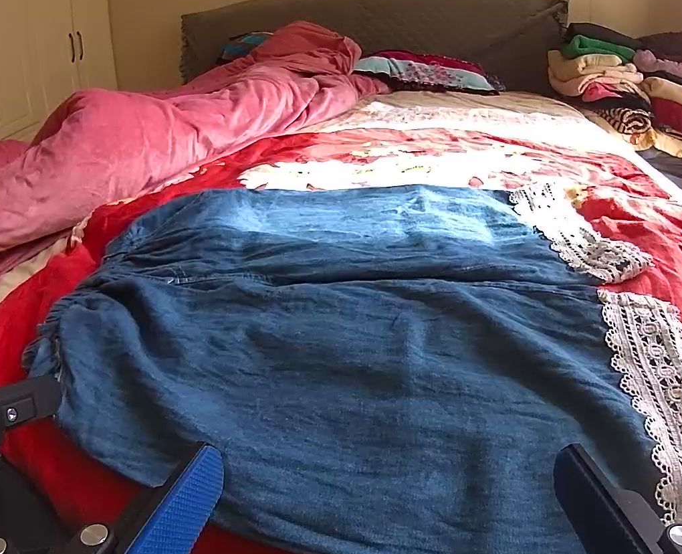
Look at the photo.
camera range to the surface at column 639, row 437: 0.157 m
camera range to the surface at column 238, row 495: 0.169 m
camera range to the surface at column 487, row 474: 0.165 m
camera range to the surface at column 150, row 514: 0.072 m
camera range to the surface at column 463, row 80: 1.598 m
